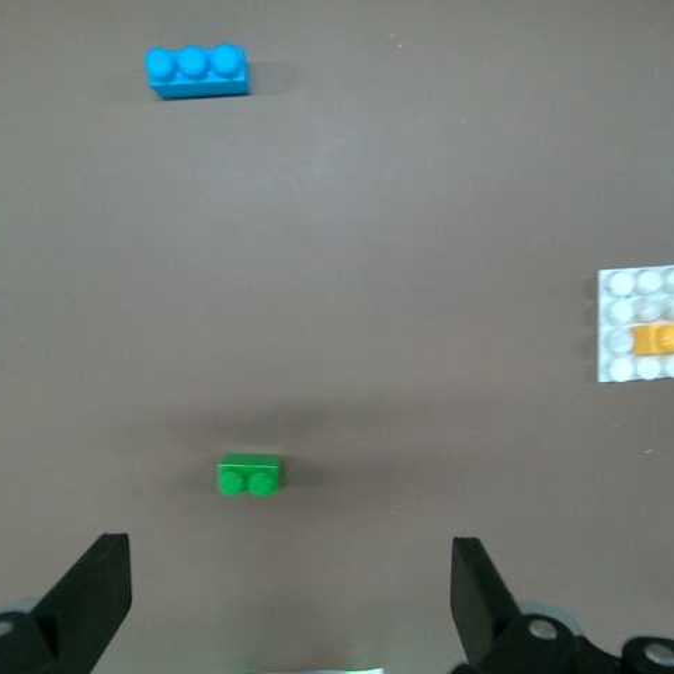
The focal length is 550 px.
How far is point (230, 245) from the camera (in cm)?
58.5
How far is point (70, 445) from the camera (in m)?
0.61
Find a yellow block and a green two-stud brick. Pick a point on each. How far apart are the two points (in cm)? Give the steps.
Yellow block: at (662, 337), depth ≈ 56.7 cm
Green two-stud brick: at (253, 473), depth ≈ 57.3 cm
Difference across the image ≈ 45.3 cm
Depth difference = 57.3 - 56.7 = 0.6 cm
Total distance = √(difference across the image² + depth difference²) = √(45.3² + 0.6²) = 45.3 cm
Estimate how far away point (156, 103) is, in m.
0.56
